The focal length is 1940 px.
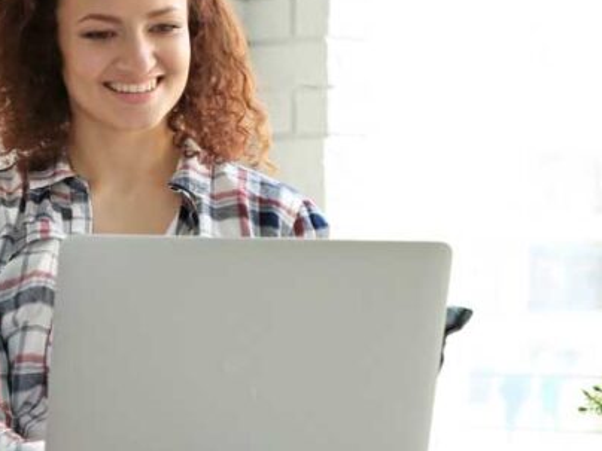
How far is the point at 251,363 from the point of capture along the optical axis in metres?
1.49

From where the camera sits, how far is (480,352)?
391 cm

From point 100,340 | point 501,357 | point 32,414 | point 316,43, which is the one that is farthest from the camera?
point 501,357

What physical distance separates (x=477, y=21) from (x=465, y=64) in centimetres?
10

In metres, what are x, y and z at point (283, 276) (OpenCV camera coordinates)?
(-0.01, 0.04, 1.48)

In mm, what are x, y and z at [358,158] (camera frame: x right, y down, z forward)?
(101, -117, 3411)

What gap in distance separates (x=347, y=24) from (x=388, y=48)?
10 centimetres

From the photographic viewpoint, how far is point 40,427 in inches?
76.1

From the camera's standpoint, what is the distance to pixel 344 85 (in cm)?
340

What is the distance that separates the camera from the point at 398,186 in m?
3.49

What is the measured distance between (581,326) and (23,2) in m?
3.43

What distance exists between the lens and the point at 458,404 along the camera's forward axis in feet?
11.7

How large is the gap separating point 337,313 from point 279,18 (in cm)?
200

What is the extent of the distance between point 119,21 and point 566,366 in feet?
11.1

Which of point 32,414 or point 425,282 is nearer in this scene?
point 425,282

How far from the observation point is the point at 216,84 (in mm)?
2233

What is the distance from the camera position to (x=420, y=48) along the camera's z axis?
3546 mm

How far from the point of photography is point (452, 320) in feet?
6.23

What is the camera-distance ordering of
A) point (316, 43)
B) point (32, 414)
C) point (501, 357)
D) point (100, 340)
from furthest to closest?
point (501, 357), point (316, 43), point (32, 414), point (100, 340)

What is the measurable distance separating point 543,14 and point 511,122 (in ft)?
2.93

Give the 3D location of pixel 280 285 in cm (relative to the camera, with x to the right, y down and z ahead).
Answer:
(-2, 5, 148)

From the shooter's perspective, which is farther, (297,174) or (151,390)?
(297,174)
